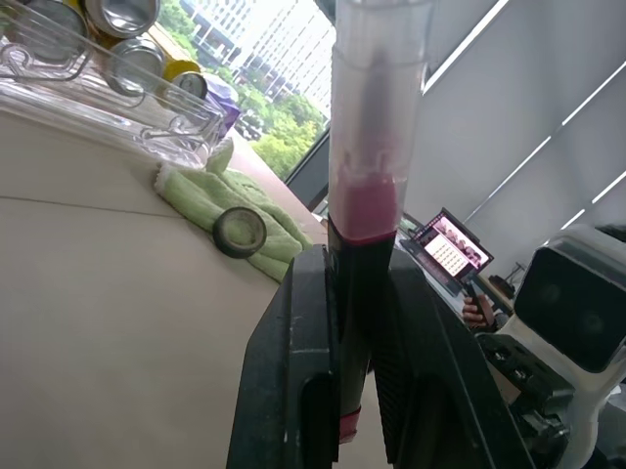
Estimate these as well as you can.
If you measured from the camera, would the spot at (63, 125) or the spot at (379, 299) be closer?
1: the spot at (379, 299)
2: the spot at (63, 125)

1

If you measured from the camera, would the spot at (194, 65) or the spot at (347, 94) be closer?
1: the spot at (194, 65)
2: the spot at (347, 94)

2

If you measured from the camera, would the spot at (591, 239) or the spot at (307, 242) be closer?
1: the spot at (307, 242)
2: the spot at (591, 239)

2

